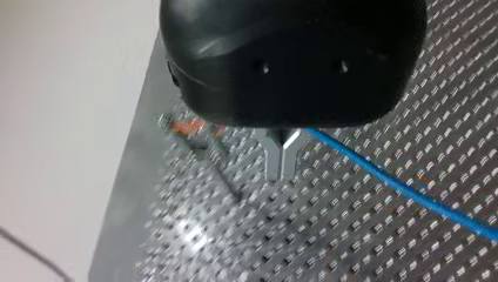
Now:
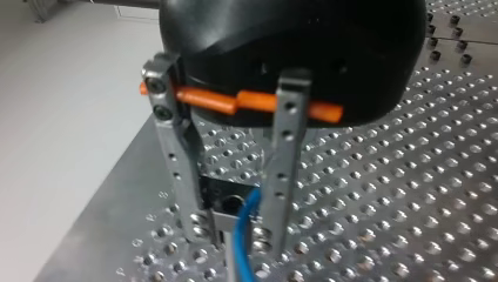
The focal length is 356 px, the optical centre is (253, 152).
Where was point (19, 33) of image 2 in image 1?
out of view
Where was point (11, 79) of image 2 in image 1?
out of view
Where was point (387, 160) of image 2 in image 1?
hidden
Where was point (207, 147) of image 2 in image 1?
hidden
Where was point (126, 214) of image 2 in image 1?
[153, 137]
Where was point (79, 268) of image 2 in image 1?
[136, 172]
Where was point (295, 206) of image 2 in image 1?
hidden
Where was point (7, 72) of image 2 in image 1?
out of view
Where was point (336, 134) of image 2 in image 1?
hidden
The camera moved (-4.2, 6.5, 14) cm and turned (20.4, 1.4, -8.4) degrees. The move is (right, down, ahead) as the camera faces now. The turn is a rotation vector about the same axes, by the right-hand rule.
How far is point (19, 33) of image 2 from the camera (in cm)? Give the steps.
Match in image 1: out of view, so can't triangulate
Depth ≈ 184.1 cm
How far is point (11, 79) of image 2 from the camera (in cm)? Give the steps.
Match in image 1: out of view, so can't triangulate
Depth ≈ 157.1 cm
